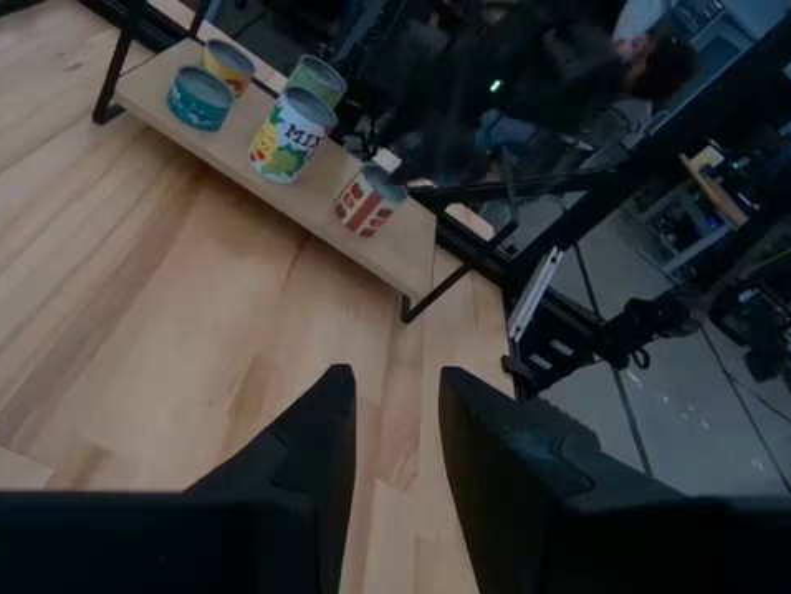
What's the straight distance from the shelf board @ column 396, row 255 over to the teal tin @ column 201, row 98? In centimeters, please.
Just about 27 centimeters.
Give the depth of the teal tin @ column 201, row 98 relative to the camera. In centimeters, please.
Estimated at 55 centimeters.
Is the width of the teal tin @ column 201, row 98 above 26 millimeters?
yes
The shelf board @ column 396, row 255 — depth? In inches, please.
Maybe 25 inches.
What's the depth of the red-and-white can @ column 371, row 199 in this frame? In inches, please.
Roughly 23 inches.
